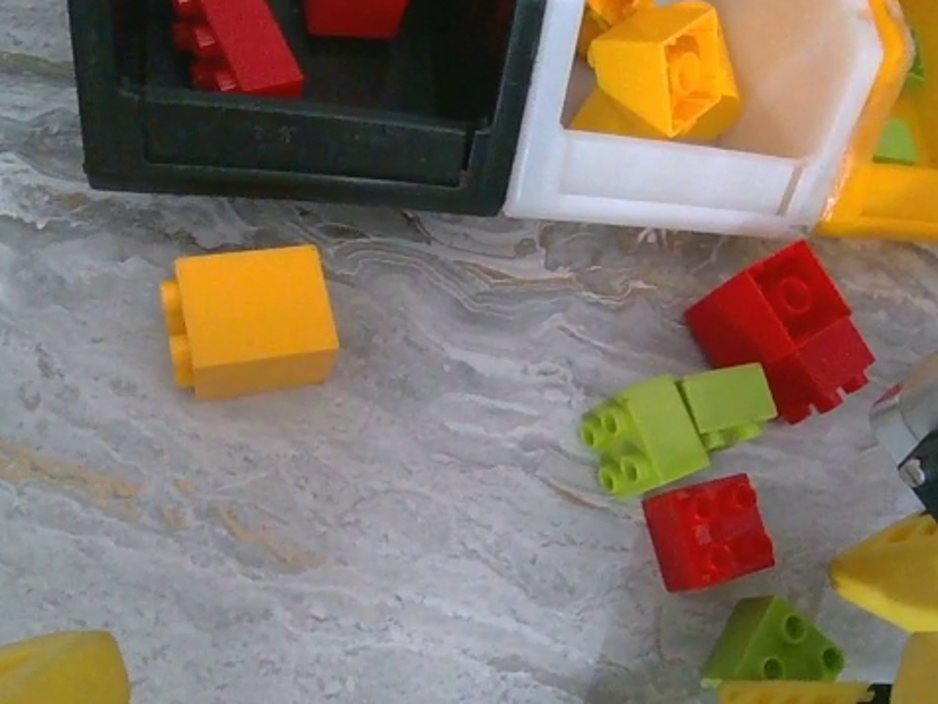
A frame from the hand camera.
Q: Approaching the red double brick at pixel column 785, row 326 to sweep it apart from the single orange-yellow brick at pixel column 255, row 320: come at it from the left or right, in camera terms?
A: left
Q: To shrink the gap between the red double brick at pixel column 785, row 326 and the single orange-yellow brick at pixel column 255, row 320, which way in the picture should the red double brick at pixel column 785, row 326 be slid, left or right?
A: left
